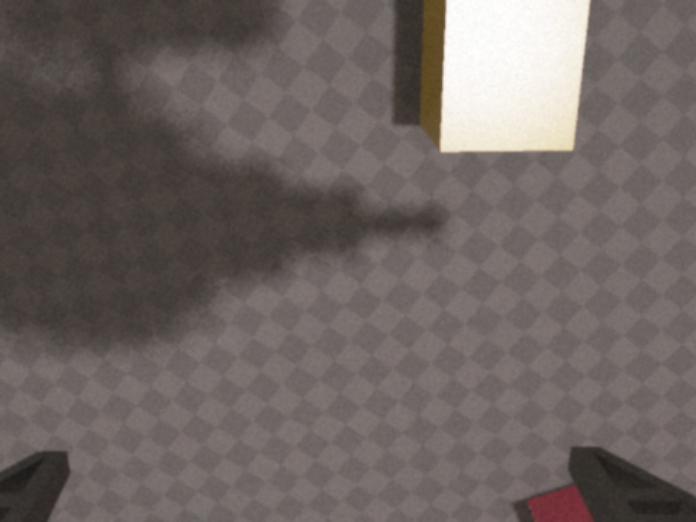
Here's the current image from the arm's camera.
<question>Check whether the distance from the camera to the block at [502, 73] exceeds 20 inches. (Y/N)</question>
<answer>N.</answer>
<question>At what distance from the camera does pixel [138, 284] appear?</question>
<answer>Around 8.8 inches.</answer>
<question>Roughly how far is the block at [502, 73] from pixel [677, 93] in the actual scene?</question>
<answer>Around 2.9 inches.</answer>
